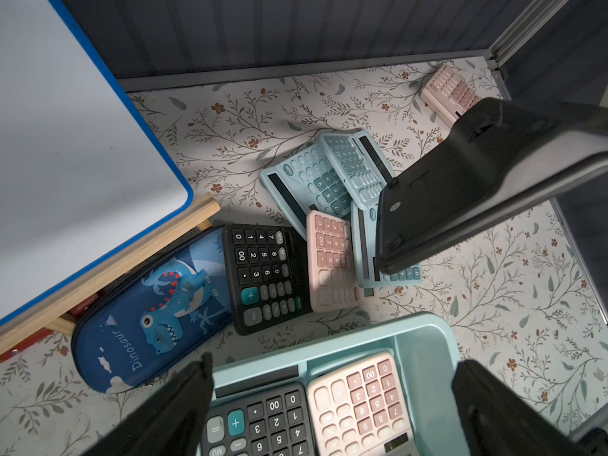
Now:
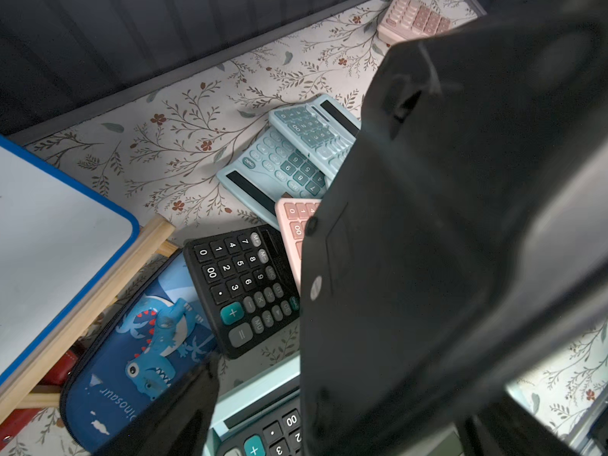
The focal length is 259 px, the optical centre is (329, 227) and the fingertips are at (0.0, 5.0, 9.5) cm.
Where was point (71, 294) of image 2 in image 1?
[122, 240]
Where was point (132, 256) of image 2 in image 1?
[182, 222]
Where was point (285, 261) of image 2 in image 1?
[301, 264]
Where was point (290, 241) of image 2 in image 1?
[314, 248]
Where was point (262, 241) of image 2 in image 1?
[284, 240]
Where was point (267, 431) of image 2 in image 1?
[251, 409]
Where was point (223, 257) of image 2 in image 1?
[252, 245]
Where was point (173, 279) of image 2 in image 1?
[202, 251]
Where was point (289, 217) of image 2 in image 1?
[316, 227]
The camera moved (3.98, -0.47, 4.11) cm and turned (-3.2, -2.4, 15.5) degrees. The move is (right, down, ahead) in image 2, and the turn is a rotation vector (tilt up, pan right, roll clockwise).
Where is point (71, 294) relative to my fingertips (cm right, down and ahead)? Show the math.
In image 1: (122, 240)
Lens distortion: small
Corrected for the turn = (122, 240) rotated by (3.2, 2.4, -15.5) degrees = (149, 277)
Parallax in x = 149 − 71 = 78 px
Pixels from centre = 149 − 329 = -180 px
Depth = (focal length × move right − pixels from centre × move ahead) ÷ parallax = (259 × 3.98 − (-180) × 4.11) ÷ 78 = (1030.82 − (-739.8)) ÷ 78 = 1770.62 ÷ 78 = 22.7 cm
Right of the camera ≈ -22.6 cm
Down from the camera ≈ 5.5 cm
Offset = (right, down, depth) − fingertips = (-22.6, 5.5, 22.7) − (0.0, 5.0, 9.5) = (-22.6, 0.5, 13.2) cm
Between the fingers? no
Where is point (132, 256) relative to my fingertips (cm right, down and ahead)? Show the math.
In image 1: (182, 222)
Lens distortion: small
Corrected for the turn = (182, 222) rotated by (3.2, 2.4, -15.5) degrees = (198, 245)
Parallax in x = 198 − 132 = 66 px
Pixels from centre = 198 − 329 = -131 px
Depth = (focal length × move right − pixels from centre × move ahead) ÷ parallax = (259 × 3.98 − (-131) × 4.11) ÷ 66 = (1030.82 − (-538.41)) ÷ 66 = 1569.23 ÷ 66 = 23.8 cm
Right of the camera ≈ -18.1 cm
Down from the camera ≈ 2.5 cm
Offset = (right, down, depth) − fingertips = (-18.1, 2.5, 23.8) − (0.0, 5.0, 9.5) = (-18.1, -2.5, 14.3) cm
Between the fingers? no
